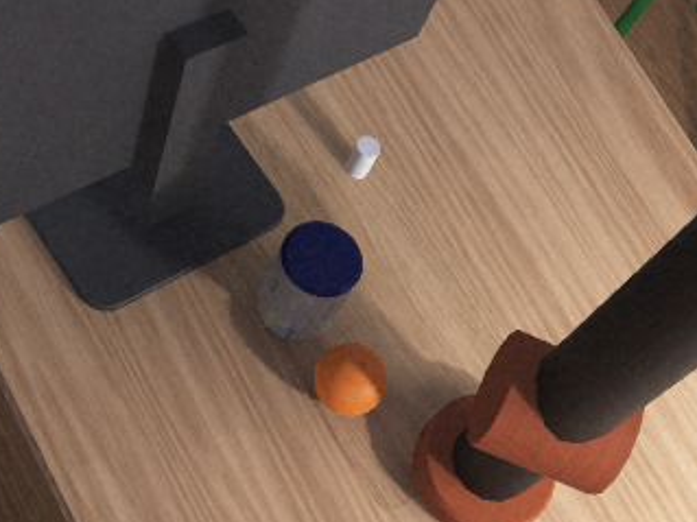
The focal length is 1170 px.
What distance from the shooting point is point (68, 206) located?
109.1cm

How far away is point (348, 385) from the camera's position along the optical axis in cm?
103.5

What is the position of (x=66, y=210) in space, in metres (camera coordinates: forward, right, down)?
(1.088, -0.255, -0.045)

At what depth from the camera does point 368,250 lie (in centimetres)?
116.8

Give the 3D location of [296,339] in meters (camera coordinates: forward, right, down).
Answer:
(1.095, -0.049, 0.074)

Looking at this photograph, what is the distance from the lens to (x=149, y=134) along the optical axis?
98.6 centimetres

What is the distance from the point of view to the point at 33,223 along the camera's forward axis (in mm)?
1075

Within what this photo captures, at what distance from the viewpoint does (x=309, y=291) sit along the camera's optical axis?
100.9cm

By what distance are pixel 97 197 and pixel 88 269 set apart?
2.92 inches

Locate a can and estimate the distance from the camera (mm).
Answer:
(309, 280), 1010 mm

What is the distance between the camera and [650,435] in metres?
1.16

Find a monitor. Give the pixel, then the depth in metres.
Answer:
(114, 42), 0.844 metres

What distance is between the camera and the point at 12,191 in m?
0.94

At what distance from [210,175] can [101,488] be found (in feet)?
1.05
